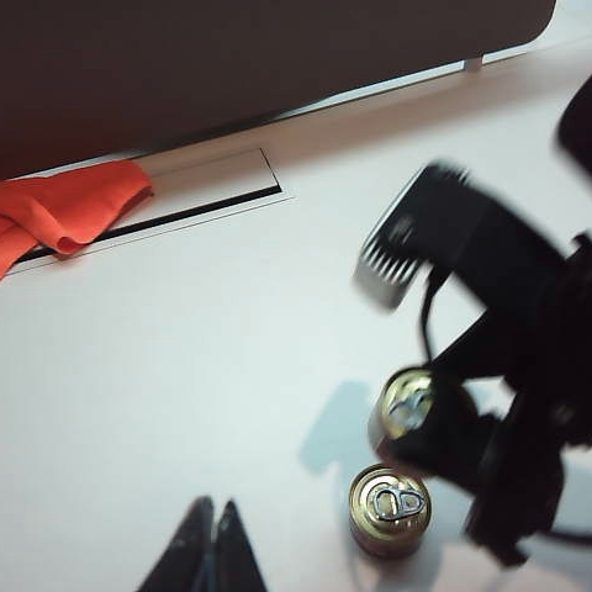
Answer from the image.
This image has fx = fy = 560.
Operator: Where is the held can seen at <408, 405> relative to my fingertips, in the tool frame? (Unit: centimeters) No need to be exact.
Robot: right 8 cm, then down 12 cm, then forward 17 cm
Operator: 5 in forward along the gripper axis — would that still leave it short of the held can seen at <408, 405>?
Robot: yes
